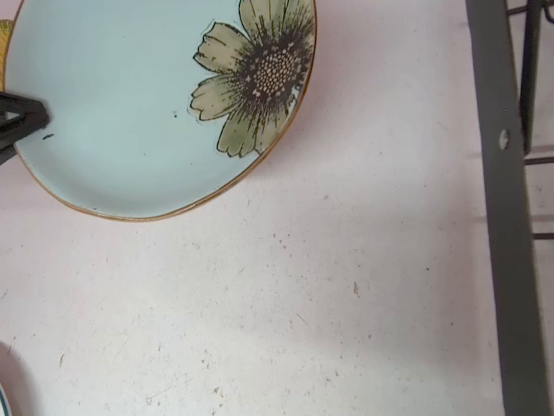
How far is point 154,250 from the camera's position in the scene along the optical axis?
27.2 cm

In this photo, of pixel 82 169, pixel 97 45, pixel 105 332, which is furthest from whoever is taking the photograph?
pixel 105 332

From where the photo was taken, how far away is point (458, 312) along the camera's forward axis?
8.24 inches

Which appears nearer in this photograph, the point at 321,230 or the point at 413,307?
the point at 413,307

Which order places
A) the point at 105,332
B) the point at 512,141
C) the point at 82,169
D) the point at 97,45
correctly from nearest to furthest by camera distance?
1. the point at 512,141
2. the point at 82,169
3. the point at 97,45
4. the point at 105,332

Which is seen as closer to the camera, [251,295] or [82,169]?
[82,169]

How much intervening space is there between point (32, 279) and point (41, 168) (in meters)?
0.165

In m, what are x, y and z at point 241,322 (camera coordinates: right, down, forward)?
(-0.026, 0.075, 0.235)

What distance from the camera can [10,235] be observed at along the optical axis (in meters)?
0.322

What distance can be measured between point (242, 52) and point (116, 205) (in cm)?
11.0

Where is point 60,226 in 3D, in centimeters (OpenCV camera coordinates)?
(-21.5, 1.6, 30.8)

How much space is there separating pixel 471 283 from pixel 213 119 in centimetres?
17.1

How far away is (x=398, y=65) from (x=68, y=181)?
236 mm

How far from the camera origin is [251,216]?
0.855ft

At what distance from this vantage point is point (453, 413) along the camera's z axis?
193 millimetres

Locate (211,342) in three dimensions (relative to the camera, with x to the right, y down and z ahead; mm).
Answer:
(-48, 90, 234)

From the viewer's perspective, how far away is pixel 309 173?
26.2 cm

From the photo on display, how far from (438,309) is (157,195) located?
173mm

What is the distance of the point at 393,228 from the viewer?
23.4 centimetres

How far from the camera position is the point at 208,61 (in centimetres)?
20.9

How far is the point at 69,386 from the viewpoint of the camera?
0.816 feet

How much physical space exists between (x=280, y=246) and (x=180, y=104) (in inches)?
4.38

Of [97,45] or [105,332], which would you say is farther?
[105,332]
